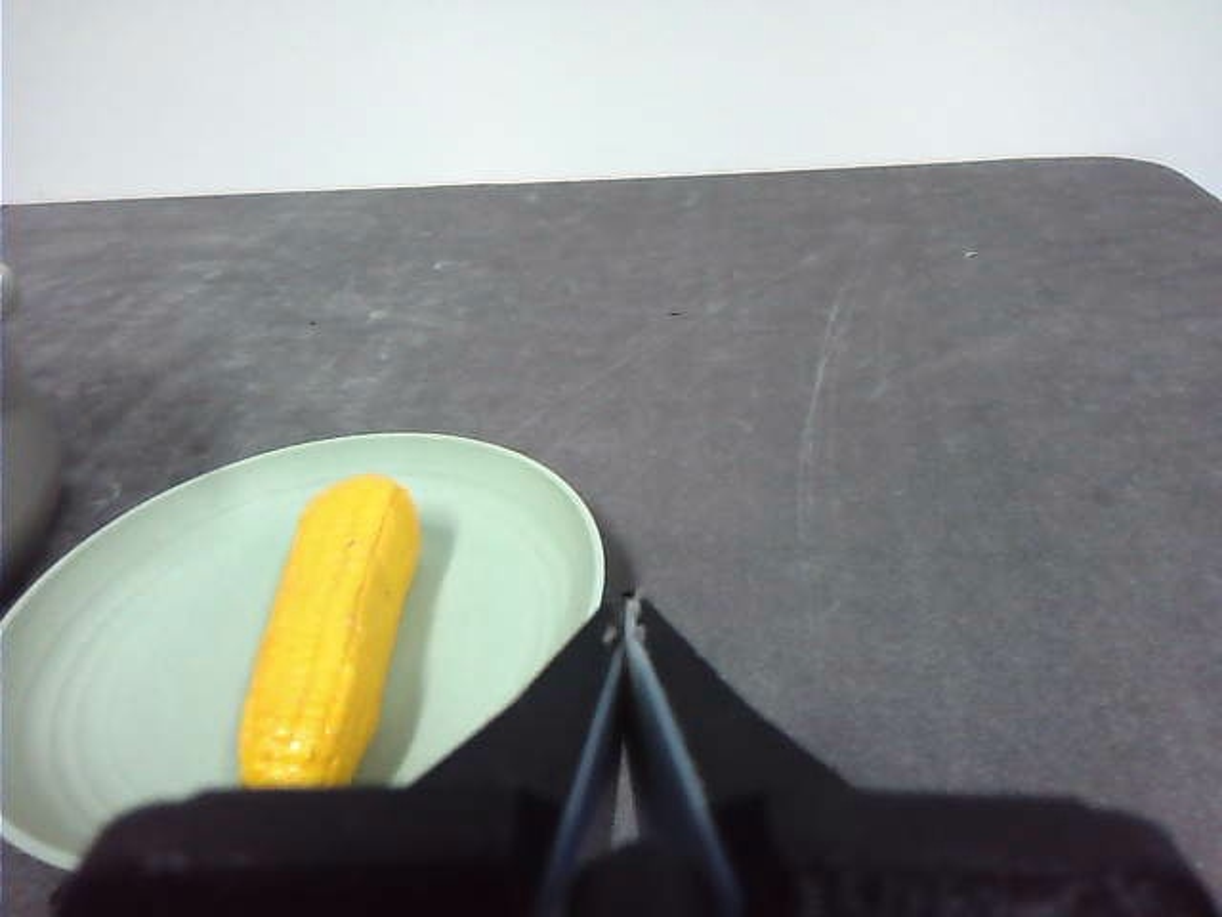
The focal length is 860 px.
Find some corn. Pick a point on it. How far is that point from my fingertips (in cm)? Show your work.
Where the fingertips would meet: pixel (625, 622), depth ≈ 13.4 cm
Corn: pixel (335, 633), depth ≈ 25.1 cm
Ahead = object depth - fingertip depth = 25.1 - 13.4 = 11.7 cm
Right of the fingertips ≈ -8.5 cm
Down from the fingertips ≈ 2.6 cm
Total distance = √(ahead² + right² + down²) = √(11.7² + (-8.5)² + 2.6²) = 14.7 cm
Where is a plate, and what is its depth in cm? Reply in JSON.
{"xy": [115, 633], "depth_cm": 30.3}
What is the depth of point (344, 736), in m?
0.23
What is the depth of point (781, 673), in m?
0.28
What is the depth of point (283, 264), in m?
0.63
